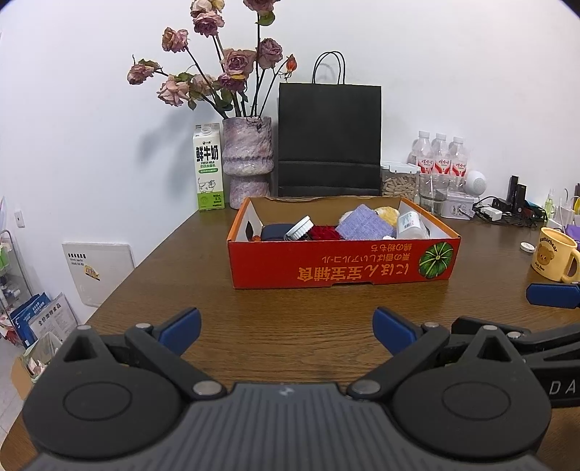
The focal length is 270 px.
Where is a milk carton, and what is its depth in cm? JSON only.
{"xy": [208, 166], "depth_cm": 67.1}
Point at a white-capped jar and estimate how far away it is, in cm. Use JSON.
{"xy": [299, 228], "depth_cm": 38.0}
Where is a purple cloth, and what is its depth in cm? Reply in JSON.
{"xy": [364, 227], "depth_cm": 42.5}
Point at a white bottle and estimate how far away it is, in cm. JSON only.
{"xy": [410, 225], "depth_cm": 37.4}
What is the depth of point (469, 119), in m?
0.644
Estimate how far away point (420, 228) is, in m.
0.368
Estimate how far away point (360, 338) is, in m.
0.269
